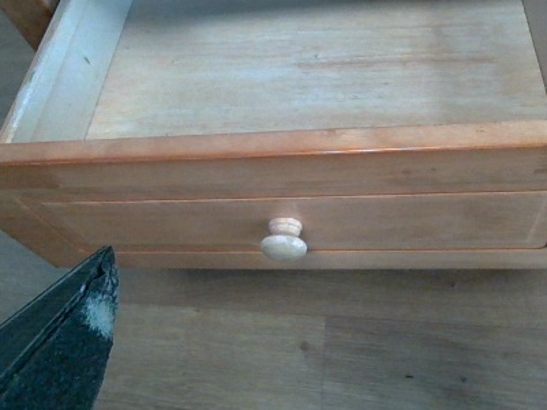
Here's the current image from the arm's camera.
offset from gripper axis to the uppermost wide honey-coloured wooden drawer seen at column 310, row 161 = 0.3 centimetres right / 6.0 centimetres down
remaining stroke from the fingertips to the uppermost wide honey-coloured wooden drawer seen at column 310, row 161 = 12.8 centimetres
